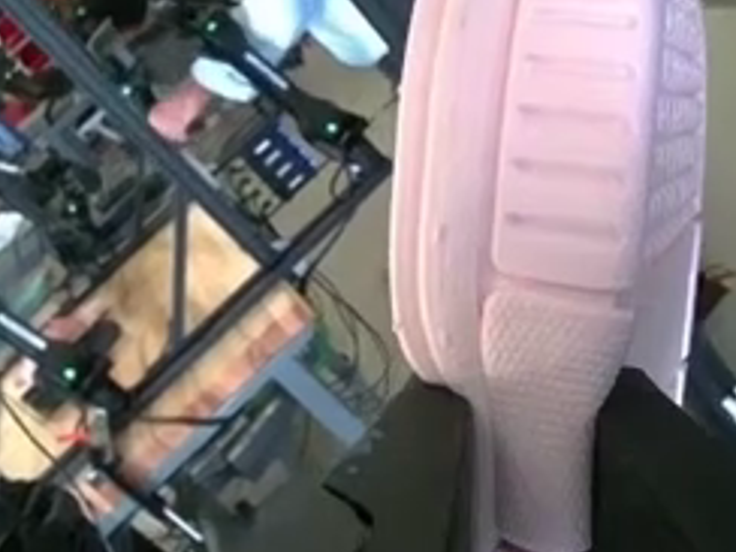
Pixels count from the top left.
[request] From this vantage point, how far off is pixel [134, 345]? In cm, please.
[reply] It's 200.8 cm away.
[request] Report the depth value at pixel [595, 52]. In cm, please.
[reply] Estimated at 9.1 cm.
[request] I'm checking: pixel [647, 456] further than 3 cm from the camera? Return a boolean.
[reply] true
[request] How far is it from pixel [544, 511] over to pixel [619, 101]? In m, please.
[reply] Around 0.041 m.
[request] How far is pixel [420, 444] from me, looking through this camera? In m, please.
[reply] That's 0.083 m.
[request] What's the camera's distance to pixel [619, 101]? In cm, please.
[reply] 9.0 cm, roughly.
